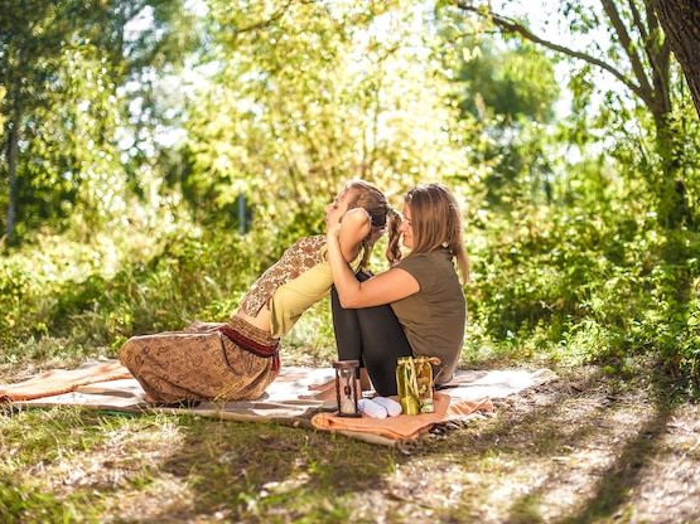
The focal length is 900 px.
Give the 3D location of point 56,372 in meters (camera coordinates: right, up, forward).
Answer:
(-1.85, -0.70, 5.66)

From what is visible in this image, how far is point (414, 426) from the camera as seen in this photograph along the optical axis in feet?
12.5

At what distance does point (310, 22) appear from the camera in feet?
28.7

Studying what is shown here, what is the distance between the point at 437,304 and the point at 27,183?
9.37 metres

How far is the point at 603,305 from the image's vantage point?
247 inches

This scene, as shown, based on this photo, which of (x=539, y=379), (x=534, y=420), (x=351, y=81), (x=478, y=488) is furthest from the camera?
(x=351, y=81)

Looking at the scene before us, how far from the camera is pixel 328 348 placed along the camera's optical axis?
645 cm

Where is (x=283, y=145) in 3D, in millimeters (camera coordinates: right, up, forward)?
(-784, 1369, 10530)

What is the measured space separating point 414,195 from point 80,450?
1.88m

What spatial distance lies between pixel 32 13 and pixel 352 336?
6009 mm

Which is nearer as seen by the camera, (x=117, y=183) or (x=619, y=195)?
(x=619, y=195)

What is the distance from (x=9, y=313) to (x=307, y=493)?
200 inches

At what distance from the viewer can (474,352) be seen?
608 centimetres

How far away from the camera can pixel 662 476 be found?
10.9ft

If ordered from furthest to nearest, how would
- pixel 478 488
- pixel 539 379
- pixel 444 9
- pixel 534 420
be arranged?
pixel 444 9 → pixel 539 379 → pixel 534 420 → pixel 478 488

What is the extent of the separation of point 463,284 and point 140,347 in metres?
1.62

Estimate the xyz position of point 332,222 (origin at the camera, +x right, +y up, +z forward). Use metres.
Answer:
(-0.08, 0.19, 4.24)

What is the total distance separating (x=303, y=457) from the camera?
3.48 meters

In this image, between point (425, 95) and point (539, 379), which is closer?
point (539, 379)

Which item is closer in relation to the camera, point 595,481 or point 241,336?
point 595,481

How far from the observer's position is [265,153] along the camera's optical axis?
10935 millimetres

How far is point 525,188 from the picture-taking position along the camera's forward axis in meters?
8.54

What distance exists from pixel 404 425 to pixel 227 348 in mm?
1064
